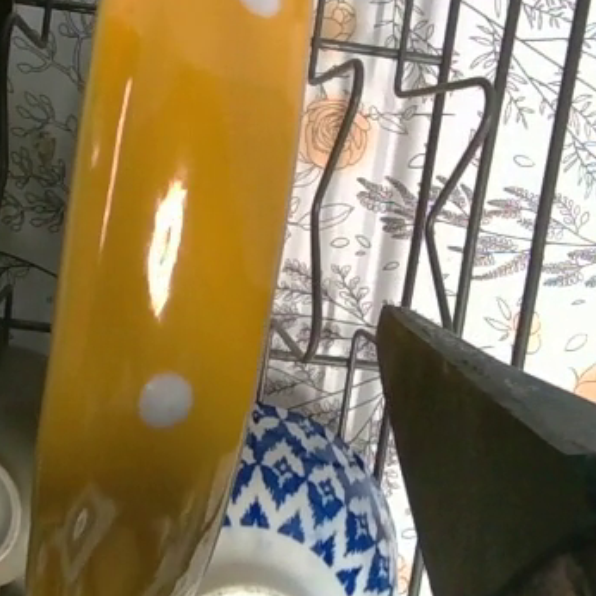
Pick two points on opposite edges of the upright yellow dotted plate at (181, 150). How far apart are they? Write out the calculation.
Real span ≈ 2.5 cm
Opposite edges: (69, 205), (283, 235)
Span in pixels = √((283 − 69)² + (235 − 205)²) = 216 px
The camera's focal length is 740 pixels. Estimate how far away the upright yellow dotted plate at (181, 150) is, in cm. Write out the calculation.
Distance = focal length × real span ÷ span in pixels = 740 × 2.5 ÷ 216 = 8.6 cm
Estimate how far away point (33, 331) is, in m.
0.276
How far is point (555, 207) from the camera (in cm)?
27.8
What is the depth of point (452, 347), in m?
0.114
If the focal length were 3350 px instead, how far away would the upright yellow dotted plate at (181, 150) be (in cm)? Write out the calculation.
Distance = focal length × real span ÷ span in pixels = 3350 × 2.5 ÷ 216 = 38.8 cm
